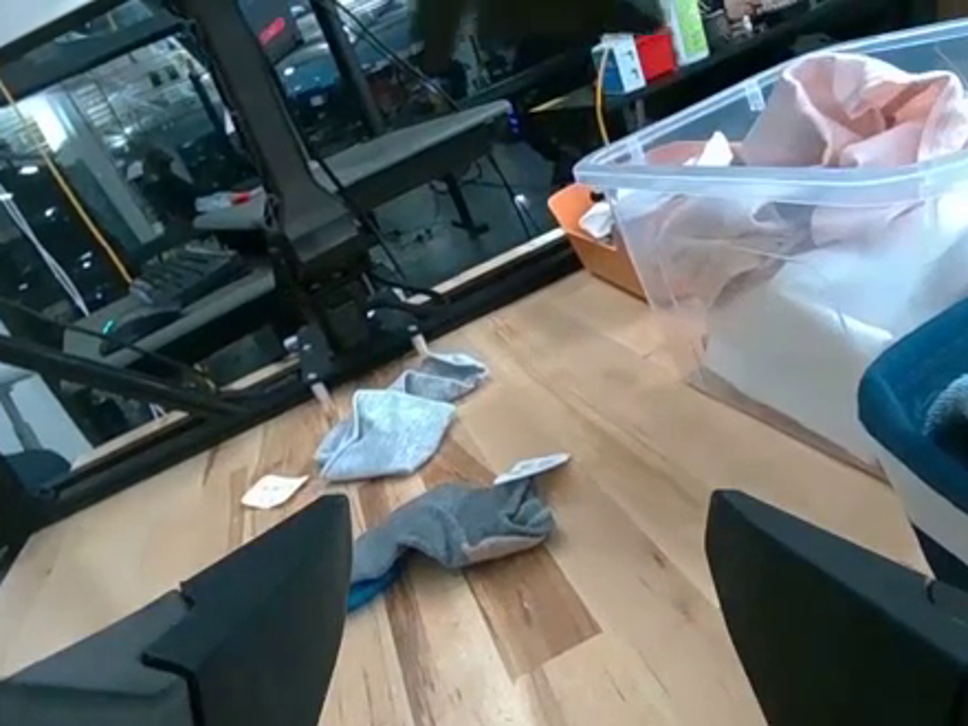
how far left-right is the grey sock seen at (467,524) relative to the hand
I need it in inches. 0.6in left
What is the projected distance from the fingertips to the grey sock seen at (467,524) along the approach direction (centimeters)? 25.3cm
